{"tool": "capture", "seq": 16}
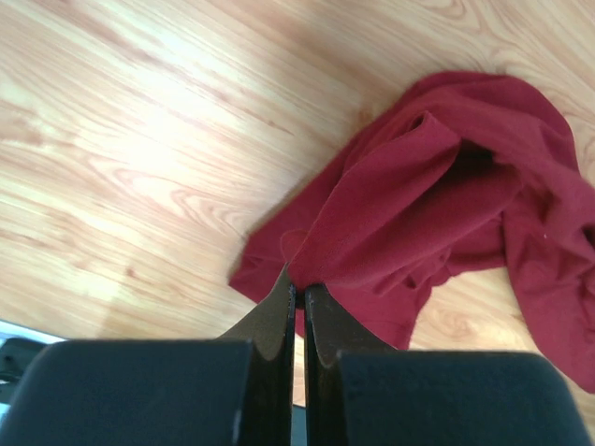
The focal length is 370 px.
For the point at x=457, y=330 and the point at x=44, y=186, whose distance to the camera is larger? The point at x=457, y=330, by depth.
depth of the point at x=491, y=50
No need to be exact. Its depth is about 26 cm.
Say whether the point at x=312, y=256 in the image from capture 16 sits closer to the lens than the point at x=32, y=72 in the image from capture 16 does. yes
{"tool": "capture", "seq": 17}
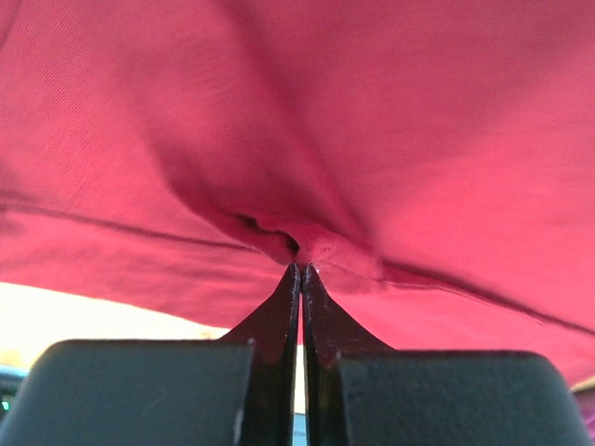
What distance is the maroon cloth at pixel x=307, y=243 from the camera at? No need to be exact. Roughly 18 cm from the viewpoint.
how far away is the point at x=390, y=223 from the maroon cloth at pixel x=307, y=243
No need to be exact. roughly 5 cm
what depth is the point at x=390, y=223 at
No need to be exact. Roughly 20 cm from the viewpoint.
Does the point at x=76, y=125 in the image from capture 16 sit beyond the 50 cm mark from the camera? no
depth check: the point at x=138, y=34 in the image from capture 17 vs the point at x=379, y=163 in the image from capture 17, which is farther That's the point at x=379, y=163 in the image from capture 17.
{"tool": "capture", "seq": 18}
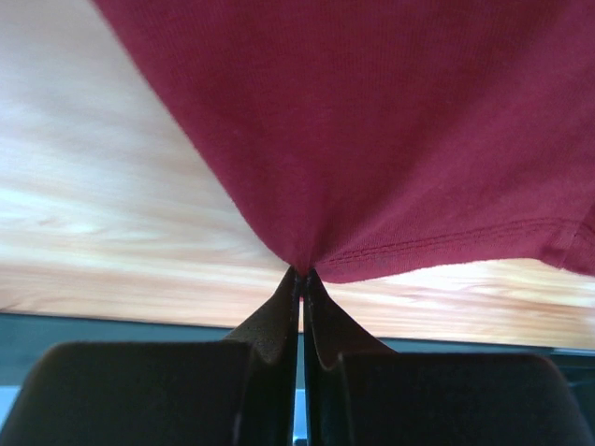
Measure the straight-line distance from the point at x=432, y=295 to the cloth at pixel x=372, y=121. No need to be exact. Somewhere around 12 cm.
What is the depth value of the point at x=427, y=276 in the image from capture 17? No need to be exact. It's about 24 cm away.
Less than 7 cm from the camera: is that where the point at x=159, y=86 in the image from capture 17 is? no
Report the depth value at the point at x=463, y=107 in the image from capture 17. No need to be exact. It's roughly 15 cm from the lens.
